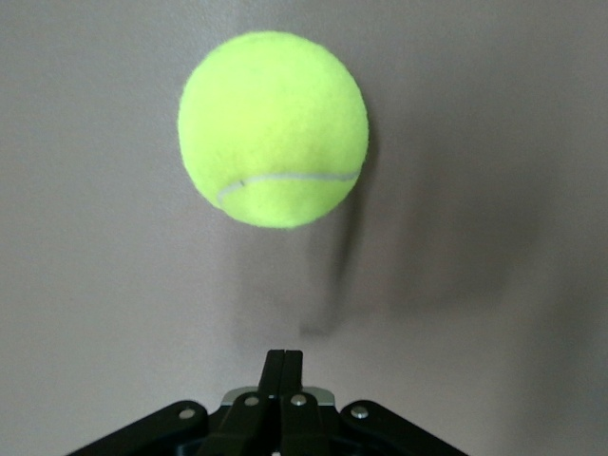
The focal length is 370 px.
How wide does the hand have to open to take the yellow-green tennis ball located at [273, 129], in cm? 6.9
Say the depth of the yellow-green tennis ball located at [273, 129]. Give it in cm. 11.9
